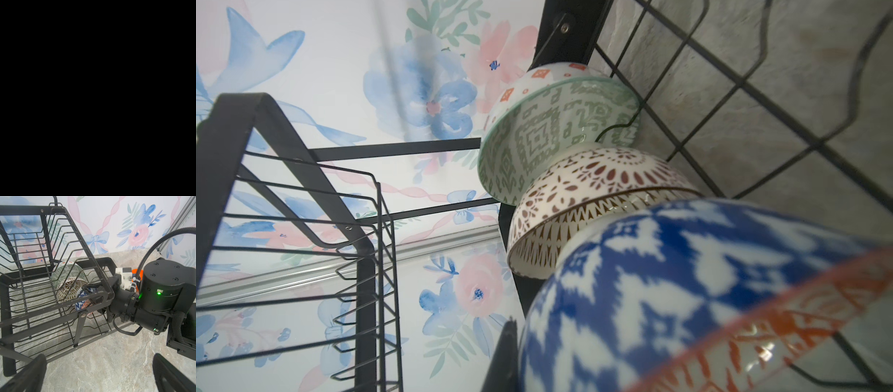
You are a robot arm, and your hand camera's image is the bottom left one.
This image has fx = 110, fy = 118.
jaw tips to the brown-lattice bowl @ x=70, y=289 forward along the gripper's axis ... 9.8 inches
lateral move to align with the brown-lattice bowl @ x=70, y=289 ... 3.3 inches to the left
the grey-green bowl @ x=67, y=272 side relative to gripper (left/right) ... left
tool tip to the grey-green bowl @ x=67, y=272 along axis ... 11.1 inches
